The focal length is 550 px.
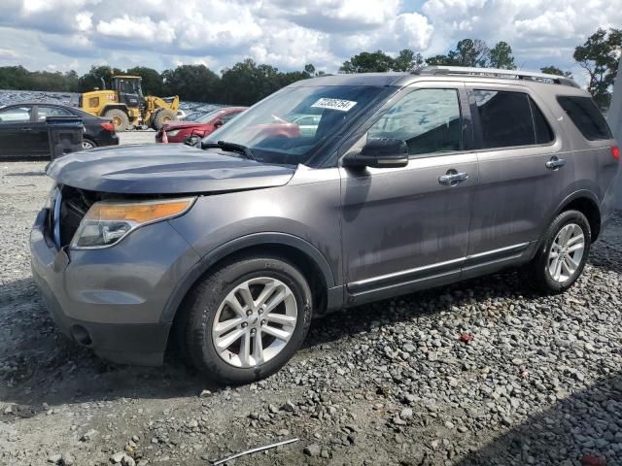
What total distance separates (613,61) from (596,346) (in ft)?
94.0

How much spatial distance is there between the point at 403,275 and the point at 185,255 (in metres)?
1.57

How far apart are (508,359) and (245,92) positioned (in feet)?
228

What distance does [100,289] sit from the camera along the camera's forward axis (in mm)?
2820

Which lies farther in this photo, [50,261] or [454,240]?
[454,240]

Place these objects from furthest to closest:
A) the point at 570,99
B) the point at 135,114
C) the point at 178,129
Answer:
the point at 135,114, the point at 178,129, the point at 570,99

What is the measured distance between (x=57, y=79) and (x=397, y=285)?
7352 cm

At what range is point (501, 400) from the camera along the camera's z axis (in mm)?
3176

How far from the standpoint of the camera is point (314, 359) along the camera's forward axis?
3576 millimetres

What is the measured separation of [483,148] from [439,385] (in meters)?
1.77

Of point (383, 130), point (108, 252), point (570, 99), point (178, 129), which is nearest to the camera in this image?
point (108, 252)

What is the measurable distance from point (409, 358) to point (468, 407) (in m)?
0.59

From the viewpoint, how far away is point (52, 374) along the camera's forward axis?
331cm

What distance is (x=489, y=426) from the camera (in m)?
2.92

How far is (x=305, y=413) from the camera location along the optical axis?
3.01 metres

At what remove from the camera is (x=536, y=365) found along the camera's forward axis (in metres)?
3.61

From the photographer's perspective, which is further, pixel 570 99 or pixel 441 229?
pixel 570 99

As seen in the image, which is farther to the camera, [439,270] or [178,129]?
[178,129]

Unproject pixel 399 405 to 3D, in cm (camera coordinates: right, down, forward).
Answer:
(50, 98, 310)

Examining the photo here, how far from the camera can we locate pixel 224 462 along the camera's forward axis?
2592 millimetres

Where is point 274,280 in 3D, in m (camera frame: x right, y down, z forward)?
(-0.21, 0.27, 3.16)

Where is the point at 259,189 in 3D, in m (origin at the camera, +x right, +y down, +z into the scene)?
(-0.29, -0.24, 3.08)

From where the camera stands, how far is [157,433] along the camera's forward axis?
279cm
